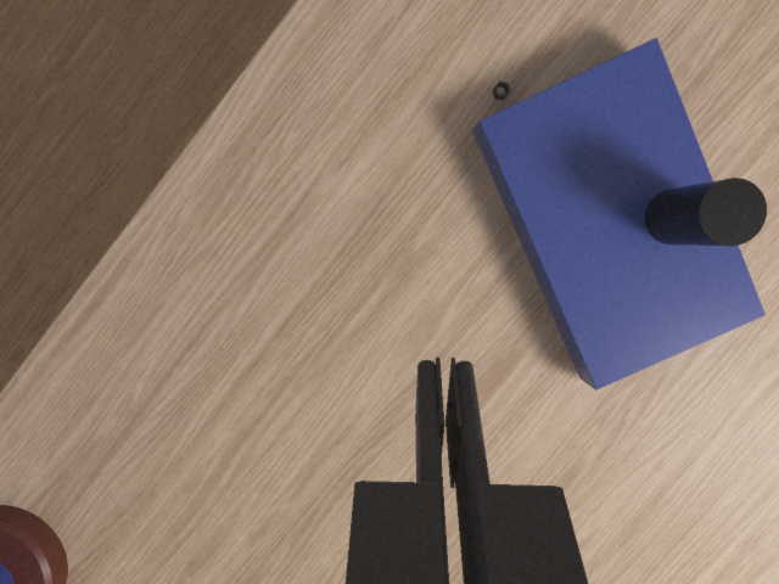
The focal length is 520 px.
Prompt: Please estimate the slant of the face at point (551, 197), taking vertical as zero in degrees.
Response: 90

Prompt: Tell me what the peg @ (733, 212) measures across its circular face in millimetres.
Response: 33

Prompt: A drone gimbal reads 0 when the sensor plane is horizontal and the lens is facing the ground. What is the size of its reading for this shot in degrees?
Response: 6

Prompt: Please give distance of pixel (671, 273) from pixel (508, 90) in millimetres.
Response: 150

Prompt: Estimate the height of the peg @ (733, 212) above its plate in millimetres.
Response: 55

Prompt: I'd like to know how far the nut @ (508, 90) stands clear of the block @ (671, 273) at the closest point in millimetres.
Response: 9

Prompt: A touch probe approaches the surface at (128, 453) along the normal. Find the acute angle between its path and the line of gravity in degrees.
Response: 0

